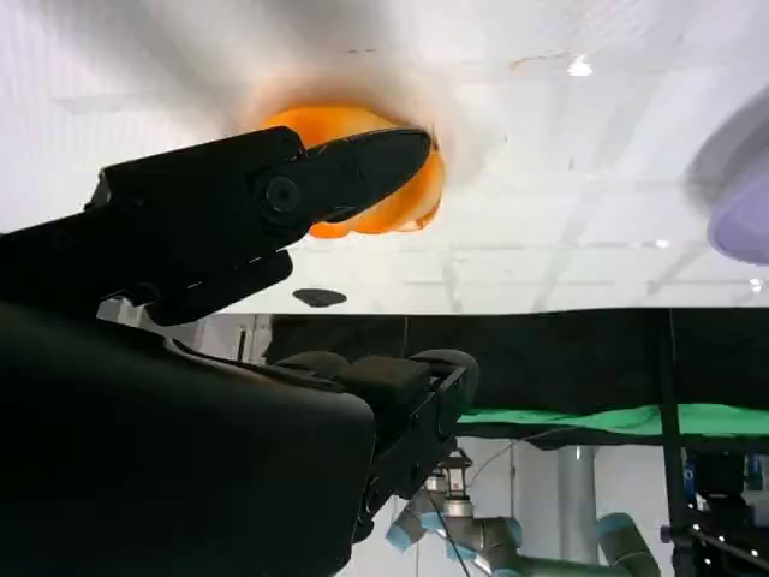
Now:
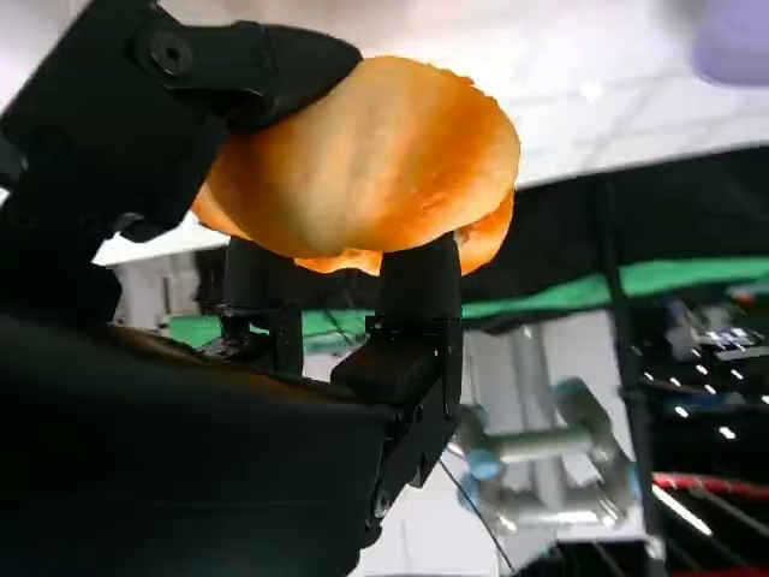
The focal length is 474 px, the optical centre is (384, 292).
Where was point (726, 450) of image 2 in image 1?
out of view
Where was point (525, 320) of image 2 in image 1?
[577, 441]
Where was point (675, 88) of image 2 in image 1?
[714, 252]
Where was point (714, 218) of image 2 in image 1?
out of view
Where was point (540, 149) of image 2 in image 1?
[596, 282]
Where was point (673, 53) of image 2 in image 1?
[706, 228]
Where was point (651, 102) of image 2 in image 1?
[694, 260]
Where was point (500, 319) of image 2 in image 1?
[547, 431]
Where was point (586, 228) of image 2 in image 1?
[646, 359]
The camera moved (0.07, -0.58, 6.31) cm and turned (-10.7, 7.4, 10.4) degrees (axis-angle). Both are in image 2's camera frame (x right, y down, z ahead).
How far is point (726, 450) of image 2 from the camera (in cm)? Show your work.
Same point in image 1: out of view, so can't triangulate
Estimated depth ≈ 549.3 cm
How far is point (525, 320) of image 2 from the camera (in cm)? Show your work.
Same point in image 1: (577, 441)
Lens distortion: small
Corrected for the turn = (577, 441) rotated by (10.7, -7.4, -10.4) degrees = (518, 315)
Parallax in x = 518 − 525 = -7 px, too small to triangulate
Estimated depth ≈ 118.2 cm
